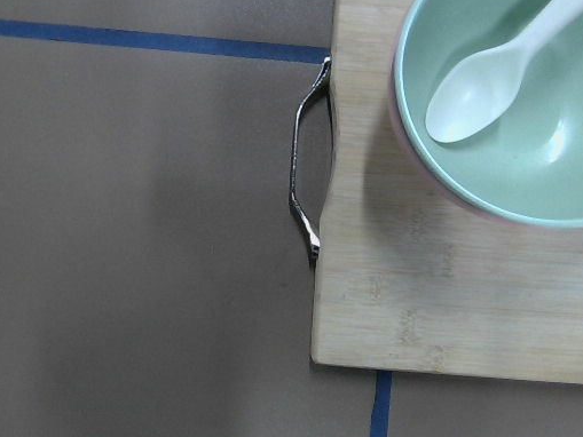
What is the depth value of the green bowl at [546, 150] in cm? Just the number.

27.9

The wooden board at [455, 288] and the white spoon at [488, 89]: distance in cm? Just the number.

10.9

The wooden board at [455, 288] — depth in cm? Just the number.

29.9

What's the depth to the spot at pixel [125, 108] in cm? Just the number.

30.8

